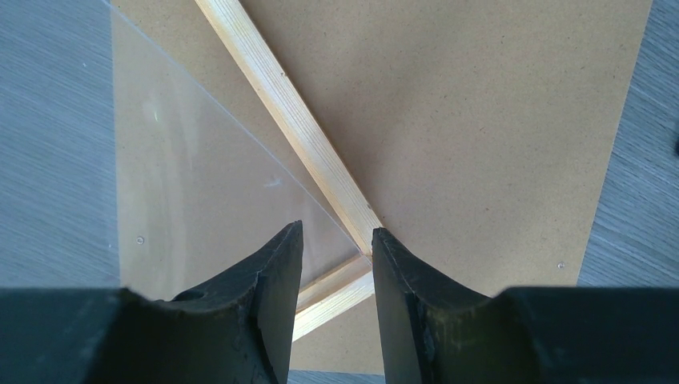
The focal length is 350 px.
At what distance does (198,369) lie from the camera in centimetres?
5.2

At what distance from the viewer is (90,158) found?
0.692 ft

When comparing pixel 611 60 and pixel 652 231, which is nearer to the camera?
pixel 611 60

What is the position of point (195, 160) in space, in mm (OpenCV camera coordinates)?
(-88, -20, 209)

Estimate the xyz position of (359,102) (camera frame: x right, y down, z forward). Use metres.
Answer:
(0.010, -0.054, 0.205)

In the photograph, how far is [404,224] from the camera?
8.76 inches

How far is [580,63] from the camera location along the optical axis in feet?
0.672

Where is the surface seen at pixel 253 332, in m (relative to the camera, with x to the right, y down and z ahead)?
(-0.018, 0.028, 0.070)

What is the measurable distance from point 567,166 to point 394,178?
111mm

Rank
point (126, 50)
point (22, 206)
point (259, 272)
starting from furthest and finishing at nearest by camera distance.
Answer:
point (22, 206)
point (126, 50)
point (259, 272)

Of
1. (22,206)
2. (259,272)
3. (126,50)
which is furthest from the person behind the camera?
(22,206)

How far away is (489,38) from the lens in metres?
0.200

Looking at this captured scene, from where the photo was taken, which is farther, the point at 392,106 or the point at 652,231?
the point at 652,231

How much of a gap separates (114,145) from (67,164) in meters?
0.032

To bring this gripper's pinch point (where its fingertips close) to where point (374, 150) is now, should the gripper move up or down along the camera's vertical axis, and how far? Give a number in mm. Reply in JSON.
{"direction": "up", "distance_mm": 43}

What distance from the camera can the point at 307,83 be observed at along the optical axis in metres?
0.202

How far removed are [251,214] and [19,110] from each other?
0.149m

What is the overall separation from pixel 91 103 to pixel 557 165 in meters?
0.288

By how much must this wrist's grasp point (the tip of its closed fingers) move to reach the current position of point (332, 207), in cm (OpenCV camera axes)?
(-0.2, -0.8, 6.6)

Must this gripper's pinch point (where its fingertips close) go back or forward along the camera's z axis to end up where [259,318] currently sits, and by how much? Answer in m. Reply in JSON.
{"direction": "back", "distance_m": 0.076}

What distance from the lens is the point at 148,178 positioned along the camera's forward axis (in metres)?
0.211

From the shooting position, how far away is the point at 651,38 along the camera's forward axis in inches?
8.03

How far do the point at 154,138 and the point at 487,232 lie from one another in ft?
0.707

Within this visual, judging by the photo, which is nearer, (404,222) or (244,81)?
(244,81)

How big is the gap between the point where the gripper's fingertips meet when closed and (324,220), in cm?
7.1

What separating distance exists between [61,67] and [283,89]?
0.445 ft

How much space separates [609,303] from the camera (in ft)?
0.110
